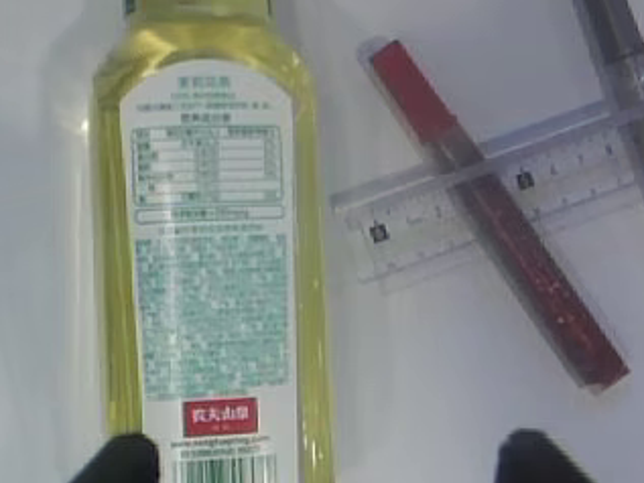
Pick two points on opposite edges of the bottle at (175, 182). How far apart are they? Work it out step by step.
Physical size ≈ 5.9 cm
Edges: (93, 187), (320, 176)
Size in the image = √((320 - 93)² + (187 - 176)²) = 227 px
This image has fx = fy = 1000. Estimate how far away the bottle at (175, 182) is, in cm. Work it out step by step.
Depth = focal length · physical size / size in the image = 1000 · 5.9 / 227 = 26.0 cm
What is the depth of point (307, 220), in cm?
26.1
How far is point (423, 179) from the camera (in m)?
0.32
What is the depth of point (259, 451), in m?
0.25
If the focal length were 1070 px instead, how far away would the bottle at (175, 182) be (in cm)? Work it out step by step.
Depth = focal length · physical size / size in the image = 1070 · 5.9 / 227 = 27.8 cm
